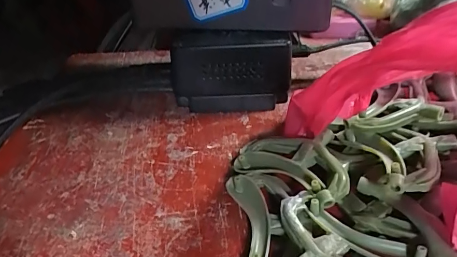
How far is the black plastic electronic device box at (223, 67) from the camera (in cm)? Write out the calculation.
Opposite edges: (170, 71), (291, 71)
Real size ≈ 7.9 cm
Size in pixels = 291 − 170 = 121 px
Focal length ≈ 380 px
Distance = focal length × real size / size in pixels = 380 × 7.9 / 121 = 24.8 cm
